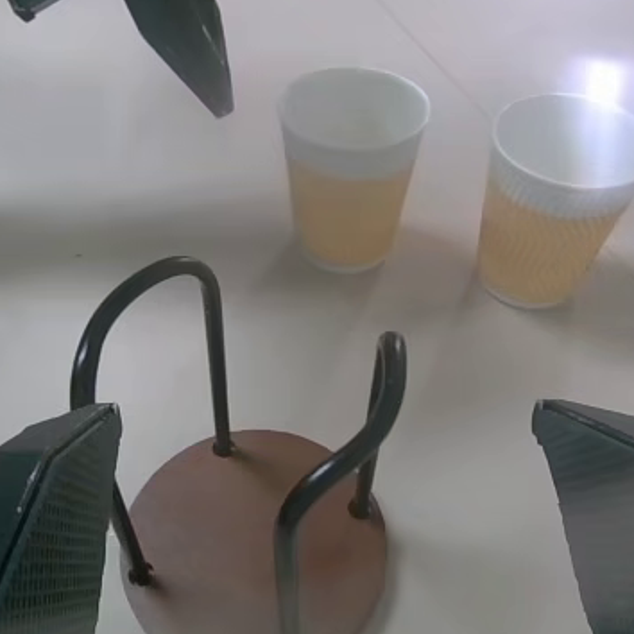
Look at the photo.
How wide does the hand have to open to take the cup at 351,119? 5.7 centimetres
